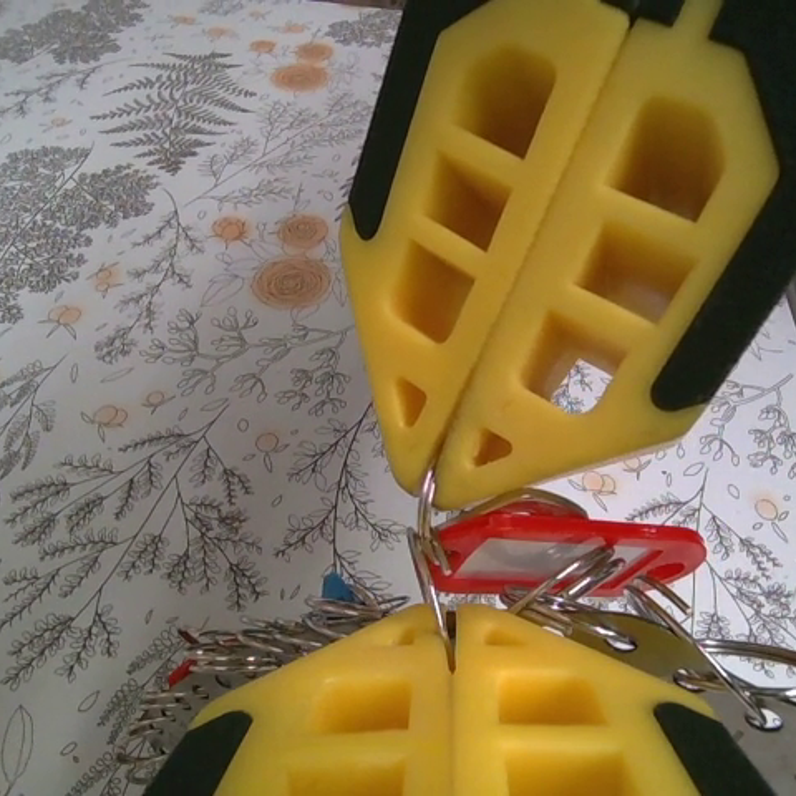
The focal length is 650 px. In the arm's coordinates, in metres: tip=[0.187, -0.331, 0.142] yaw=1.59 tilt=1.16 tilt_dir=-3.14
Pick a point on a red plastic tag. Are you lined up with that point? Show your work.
Red plastic tag: at (503, 548)
Spot straight below the gripper: (435, 793)
Error right in the image ≈ 0.008 m
Error up in the image ≈ 0.011 m
Image right, in the arm's axes = (cos(yaw), sin(yaw)) = (cos(1.59), sin(1.59)) = (-0.019, 1.000)
Image up, in the arm's axes = (-sin(yaw), cos(yaw)) = (-1.000, -0.019)
Move = error right × image right + error up × image up = 0.008 × (-0.019, 1.000) + 0.011 × (-1.000, -0.019) = (-0.011, 0.008) m
Goal = tip + move = (0.187, -0.331) + (-0.011, 0.008) = (0.176, -0.323) m
Distance to move = √((-0.011)² + 0.008²) = 0.014 m
Lined up (within 0.02 m)? 0.014 < 0.02, so yes
